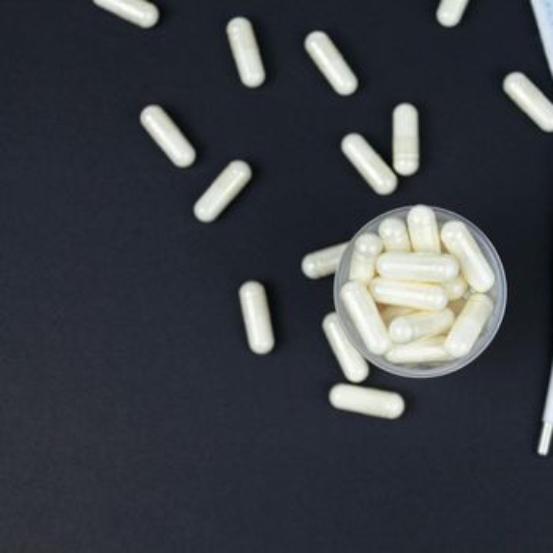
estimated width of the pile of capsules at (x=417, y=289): 3.6 cm
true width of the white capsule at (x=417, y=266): 0.6 cm
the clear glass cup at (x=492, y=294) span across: 4.1 cm
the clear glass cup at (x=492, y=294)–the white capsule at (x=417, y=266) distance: 2.1 cm
